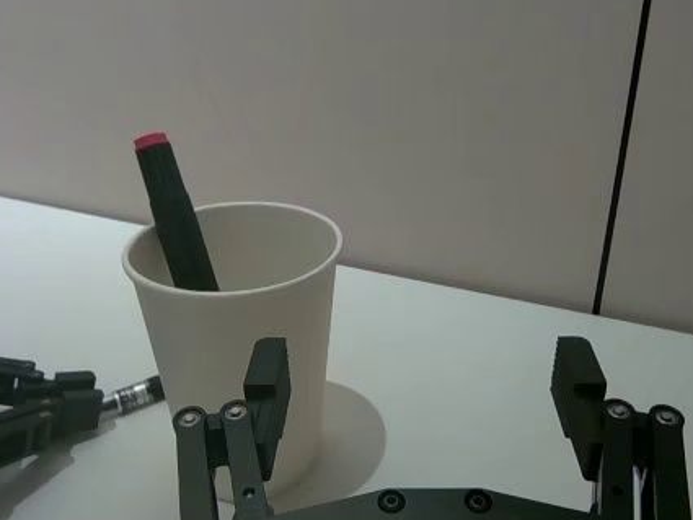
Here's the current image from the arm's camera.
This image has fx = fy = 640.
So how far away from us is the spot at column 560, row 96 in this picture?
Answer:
14.8 in.
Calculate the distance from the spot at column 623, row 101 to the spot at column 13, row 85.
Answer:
19.5 in.
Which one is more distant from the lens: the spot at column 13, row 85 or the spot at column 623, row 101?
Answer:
The spot at column 13, row 85.
